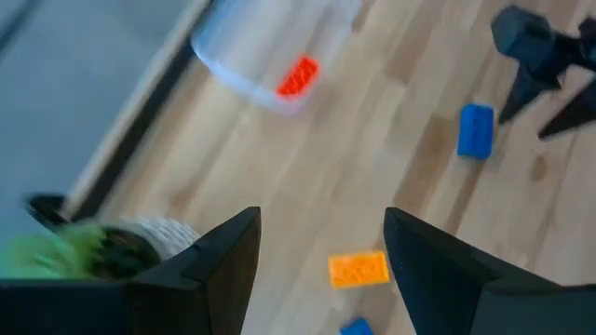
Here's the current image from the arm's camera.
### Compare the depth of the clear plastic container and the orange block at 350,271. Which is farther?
clear plastic container

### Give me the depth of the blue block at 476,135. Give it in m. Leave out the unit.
0.366

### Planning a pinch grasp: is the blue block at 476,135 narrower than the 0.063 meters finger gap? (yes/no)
Yes

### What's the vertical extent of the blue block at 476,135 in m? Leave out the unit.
0.018

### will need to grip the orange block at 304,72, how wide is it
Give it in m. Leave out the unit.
0.032

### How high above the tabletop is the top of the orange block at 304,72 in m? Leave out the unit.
0.024

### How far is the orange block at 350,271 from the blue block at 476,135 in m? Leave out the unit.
0.224

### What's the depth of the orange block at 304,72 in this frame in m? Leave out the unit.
0.373

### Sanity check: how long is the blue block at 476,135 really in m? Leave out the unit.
0.066

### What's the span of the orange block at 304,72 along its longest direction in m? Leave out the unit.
0.058

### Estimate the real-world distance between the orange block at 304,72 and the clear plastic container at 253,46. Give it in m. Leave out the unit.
0.086

